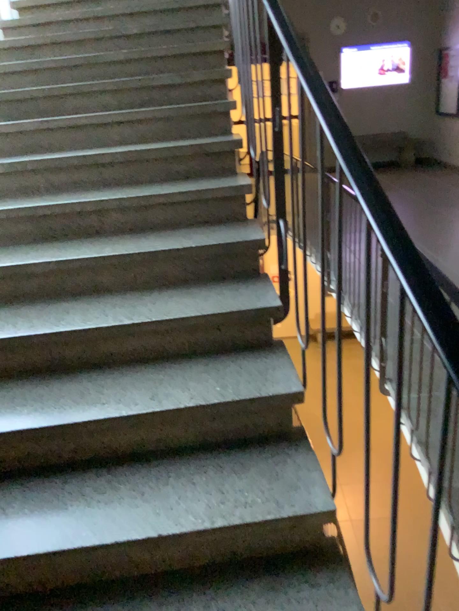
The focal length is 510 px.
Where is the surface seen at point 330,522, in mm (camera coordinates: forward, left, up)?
(1332, -267, -590)

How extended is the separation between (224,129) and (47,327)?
143 centimetres

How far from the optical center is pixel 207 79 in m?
2.86

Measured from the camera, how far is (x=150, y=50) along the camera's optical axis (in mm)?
3102

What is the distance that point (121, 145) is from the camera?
8.37ft

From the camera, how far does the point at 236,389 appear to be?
154 cm

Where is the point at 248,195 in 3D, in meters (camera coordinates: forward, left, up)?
(2.15, -0.09, 0.44)

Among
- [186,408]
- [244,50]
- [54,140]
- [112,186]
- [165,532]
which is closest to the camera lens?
[165,532]

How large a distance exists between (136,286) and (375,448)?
3.84 feet

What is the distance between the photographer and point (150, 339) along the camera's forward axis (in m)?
1.75

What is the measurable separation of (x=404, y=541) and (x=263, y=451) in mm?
578

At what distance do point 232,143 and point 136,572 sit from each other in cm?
190

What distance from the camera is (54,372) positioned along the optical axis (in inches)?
68.5

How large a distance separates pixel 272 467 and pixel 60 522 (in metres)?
0.58

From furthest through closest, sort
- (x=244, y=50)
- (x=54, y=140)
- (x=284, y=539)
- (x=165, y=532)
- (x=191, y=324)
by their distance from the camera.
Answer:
(x=54, y=140) → (x=244, y=50) → (x=191, y=324) → (x=284, y=539) → (x=165, y=532)

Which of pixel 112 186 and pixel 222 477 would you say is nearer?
pixel 222 477

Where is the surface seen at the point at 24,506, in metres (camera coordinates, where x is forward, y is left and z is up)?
(1.38, 0.56, -0.57)

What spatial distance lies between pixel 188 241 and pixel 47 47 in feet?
6.97

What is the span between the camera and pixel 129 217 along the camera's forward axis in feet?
7.17

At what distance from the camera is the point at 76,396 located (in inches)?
62.2

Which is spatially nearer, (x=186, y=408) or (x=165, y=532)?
(x=165, y=532)

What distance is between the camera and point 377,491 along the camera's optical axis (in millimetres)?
1089

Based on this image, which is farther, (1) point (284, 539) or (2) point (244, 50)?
(2) point (244, 50)
